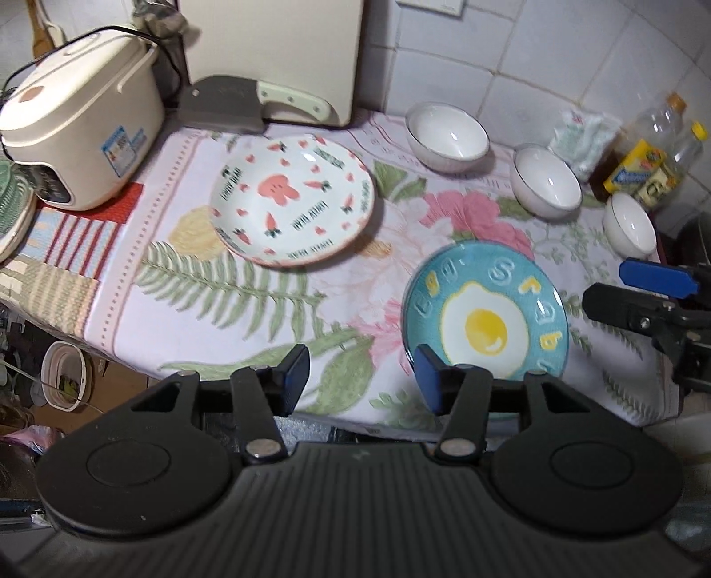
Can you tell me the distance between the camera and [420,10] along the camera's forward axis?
1.087 ft

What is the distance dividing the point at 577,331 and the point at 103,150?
2.243 feet

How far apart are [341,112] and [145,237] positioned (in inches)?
13.01

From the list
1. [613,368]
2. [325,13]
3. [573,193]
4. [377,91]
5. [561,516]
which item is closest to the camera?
[561,516]

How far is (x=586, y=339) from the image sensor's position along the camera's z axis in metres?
0.368

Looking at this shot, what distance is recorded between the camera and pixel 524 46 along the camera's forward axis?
0.339 meters

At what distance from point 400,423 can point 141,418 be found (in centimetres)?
29.7

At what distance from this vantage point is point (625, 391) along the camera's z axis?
33.8cm

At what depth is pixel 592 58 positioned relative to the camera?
0.312 metres

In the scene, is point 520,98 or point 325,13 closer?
point 325,13

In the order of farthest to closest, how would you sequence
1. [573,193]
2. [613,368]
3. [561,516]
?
[573,193], [613,368], [561,516]

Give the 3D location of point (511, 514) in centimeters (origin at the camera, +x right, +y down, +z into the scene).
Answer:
(2.6, 4.0, 4.0)

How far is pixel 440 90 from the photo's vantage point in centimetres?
44.8

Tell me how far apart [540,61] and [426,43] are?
0.560ft

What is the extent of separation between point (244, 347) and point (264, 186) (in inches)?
8.35

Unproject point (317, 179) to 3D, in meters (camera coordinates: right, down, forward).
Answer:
(-0.054, -0.127, 0.429)

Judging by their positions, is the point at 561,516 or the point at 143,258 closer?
the point at 561,516

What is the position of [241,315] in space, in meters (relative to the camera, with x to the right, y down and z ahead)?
(-0.130, 0.046, 0.351)

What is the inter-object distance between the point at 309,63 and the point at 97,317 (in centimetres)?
44.3

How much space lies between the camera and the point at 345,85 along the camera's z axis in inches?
16.22

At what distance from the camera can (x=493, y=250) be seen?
364 mm

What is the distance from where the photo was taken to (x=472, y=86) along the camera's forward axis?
428mm
